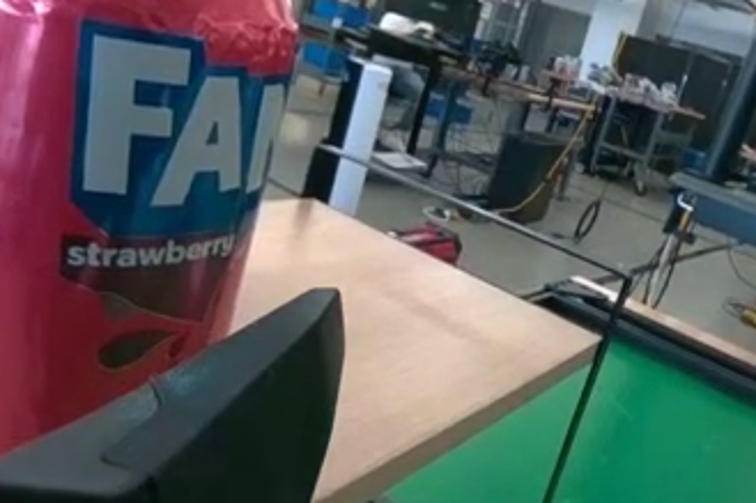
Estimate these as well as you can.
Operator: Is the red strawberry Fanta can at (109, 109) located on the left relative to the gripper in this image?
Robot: yes
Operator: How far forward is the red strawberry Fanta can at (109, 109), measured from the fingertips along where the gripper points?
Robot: approx. 3.2 centimeters
